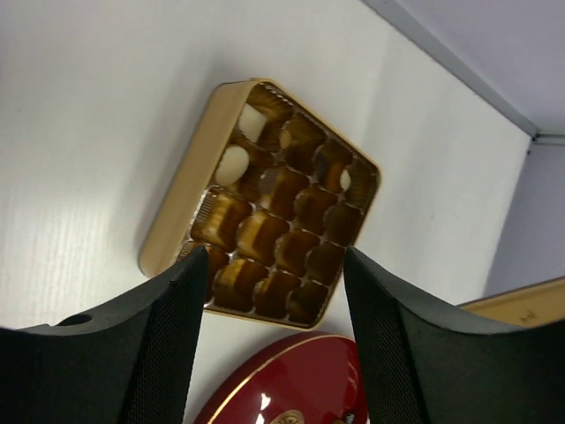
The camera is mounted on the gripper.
How much further from the camera does the plate at (x=300, y=389) appear to be than the tin at (x=269, y=353)? A rough figure will do. Answer: ~65 mm
How far does the camera sit from the spot at (x=424, y=347)? A rough figure will do. Answer: ~66 mm
Give me the range from the camera to the spot at (x=218, y=192). A rough figure will do. Answer: ~263 mm
i need the depth for the spot at (x=419, y=172)
A rough figure will do. Answer: ~501 mm
So how far away from us is the spot at (x=245, y=270) in this picture? A rough figure will do. Answer: ~296 mm
Estimate the distance between the camera and the spot at (x=182, y=219). A rough figure will do. Answer: ~250 mm
how far away is the spot at (x=167, y=18) from the camera in this shot
A rough figure will do. Answer: ~258 mm
What's the depth of the spot at (x=159, y=135) in this frame? A rough figure will do. Answer: ~273 mm
